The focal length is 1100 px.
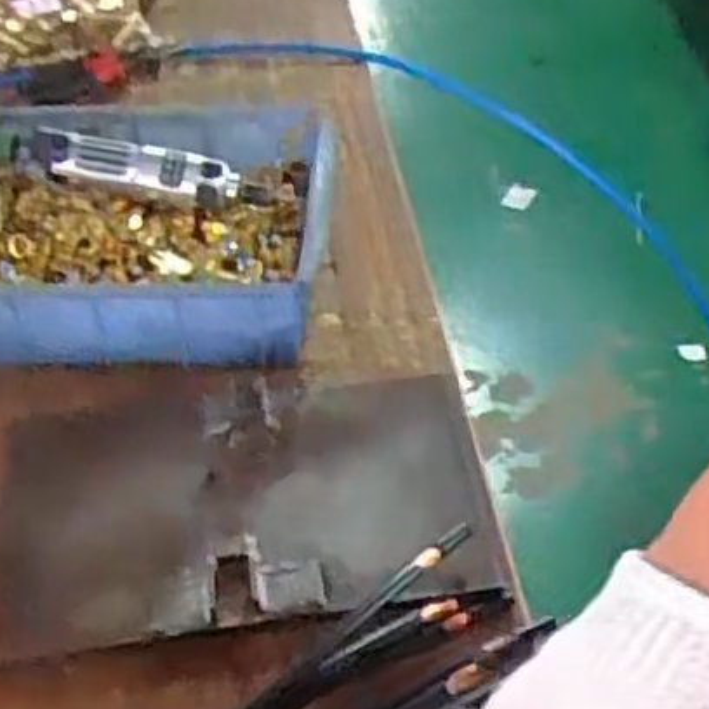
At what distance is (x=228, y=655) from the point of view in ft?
1.986

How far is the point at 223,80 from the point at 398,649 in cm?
59.8

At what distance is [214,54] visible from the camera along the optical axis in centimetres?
103.4

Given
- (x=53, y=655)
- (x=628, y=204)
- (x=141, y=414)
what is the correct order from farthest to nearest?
1. (x=628, y=204)
2. (x=141, y=414)
3. (x=53, y=655)

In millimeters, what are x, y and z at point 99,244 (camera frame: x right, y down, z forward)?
(-188, -81, 811)

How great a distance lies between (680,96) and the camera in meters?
1.951

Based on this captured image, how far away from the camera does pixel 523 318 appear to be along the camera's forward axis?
1858 millimetres

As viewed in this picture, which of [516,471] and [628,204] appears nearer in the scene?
[516,471]

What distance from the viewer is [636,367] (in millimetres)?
1727

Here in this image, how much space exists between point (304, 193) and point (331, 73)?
22.6 cm

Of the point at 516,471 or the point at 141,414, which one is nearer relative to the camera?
the point at 141,414

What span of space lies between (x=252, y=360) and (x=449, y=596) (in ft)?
0.747

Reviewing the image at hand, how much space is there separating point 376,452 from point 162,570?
152mm

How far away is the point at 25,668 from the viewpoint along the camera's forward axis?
61.0 centimetres

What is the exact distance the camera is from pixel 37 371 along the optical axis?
0.768m

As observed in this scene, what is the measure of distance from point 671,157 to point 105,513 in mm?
1593

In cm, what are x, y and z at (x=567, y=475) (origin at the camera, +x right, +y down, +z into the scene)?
(31.4, 17.8, 162.9)

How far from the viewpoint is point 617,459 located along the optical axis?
1641 mm

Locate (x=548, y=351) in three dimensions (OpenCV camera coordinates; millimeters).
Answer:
(309, -4, 1770)

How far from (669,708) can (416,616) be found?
0.296 metres

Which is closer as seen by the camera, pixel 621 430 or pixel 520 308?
pixel 621 430

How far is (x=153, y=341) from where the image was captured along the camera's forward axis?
74.5 centimetres

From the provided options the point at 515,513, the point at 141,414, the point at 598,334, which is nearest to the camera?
the point at 141,414
